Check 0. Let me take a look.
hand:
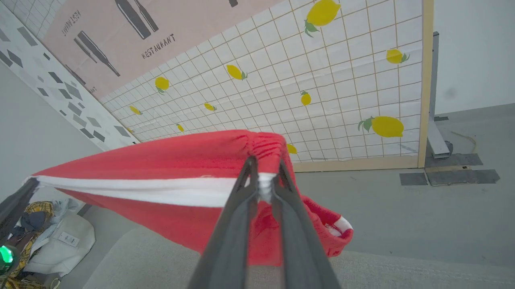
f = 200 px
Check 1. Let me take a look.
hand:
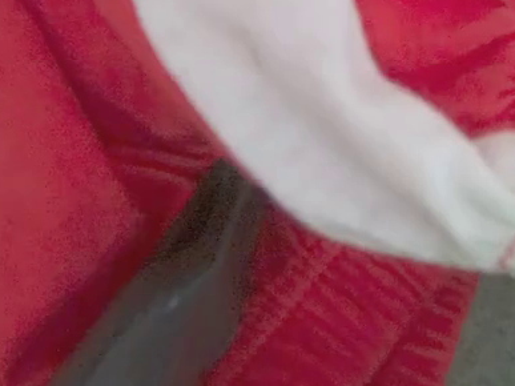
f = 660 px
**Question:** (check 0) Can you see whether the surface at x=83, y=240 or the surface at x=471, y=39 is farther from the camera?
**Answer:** the surface at x=83, y=240

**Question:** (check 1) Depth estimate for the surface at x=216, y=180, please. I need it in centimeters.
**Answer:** approximately 9.6 cm

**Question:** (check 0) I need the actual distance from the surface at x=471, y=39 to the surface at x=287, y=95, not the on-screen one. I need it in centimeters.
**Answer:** approximately 51.8 cm

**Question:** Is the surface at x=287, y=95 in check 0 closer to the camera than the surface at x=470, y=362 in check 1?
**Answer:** no

